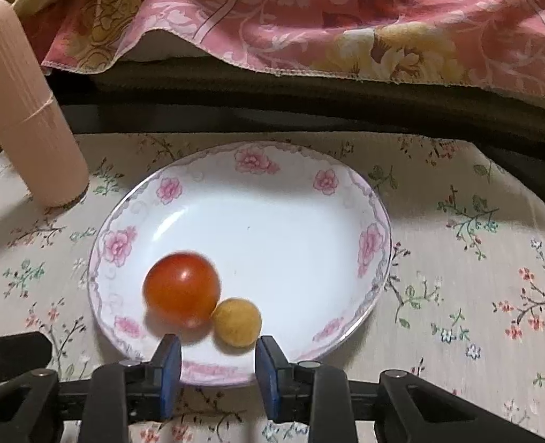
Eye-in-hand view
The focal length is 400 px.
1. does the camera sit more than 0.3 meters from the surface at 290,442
No.
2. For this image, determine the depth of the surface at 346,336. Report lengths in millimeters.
Maybe 176 millimeters.
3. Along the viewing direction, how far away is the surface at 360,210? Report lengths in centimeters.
Around 24.3 centimeters.
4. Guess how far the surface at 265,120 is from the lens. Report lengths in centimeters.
Close to 29.2 centimeters.
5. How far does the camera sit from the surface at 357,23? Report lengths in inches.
9.0 inches or so.
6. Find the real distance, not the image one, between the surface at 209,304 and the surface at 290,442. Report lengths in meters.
Somewhere around 0.084 meters.
